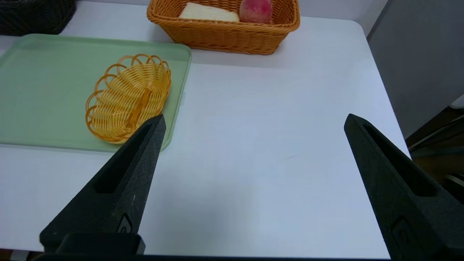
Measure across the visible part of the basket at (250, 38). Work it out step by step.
True size ≈ 25.9 cm
Edges: (160, 27), (298, 27)
Size in pixels = 298 - 160 = 138 px
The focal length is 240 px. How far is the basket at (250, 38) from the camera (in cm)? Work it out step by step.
Depth = focal length · true size / size in pixels = 240 · 25.9 / 138 = 45.0 cm
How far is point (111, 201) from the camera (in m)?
0.069
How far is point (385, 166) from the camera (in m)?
0.083
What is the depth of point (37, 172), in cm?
35.7
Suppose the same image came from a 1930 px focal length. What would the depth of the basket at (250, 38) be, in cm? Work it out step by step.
Depth = focal length · true size / size in pixels = 1930 · 25.9 / 138 = 362.2 cm
